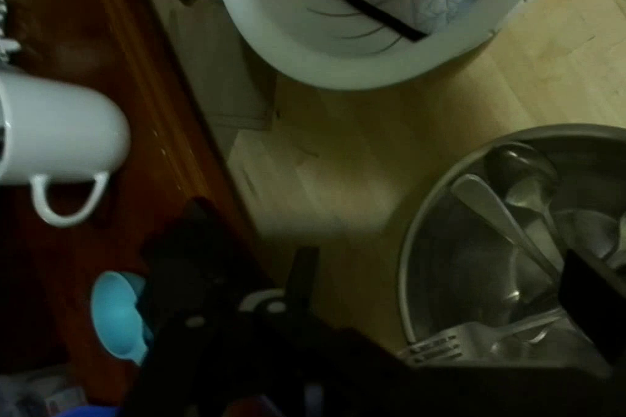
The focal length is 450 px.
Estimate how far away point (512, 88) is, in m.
0.38
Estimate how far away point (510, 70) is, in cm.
38.0
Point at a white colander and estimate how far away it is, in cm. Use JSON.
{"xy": [338, 70], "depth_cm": 28.8}
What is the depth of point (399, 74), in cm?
26.6
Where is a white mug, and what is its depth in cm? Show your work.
Pixel: (61, 126)
Endpoints: (4, 185), (63, 82)
Size in pixels = √((63 - 4)² + (185 - 82)²) = 119 px
Actual size ≈ 9.1 cm
Depth = focal length × actual size / size in pixels = 450 × 9.1 / 119 = 34.4 cm
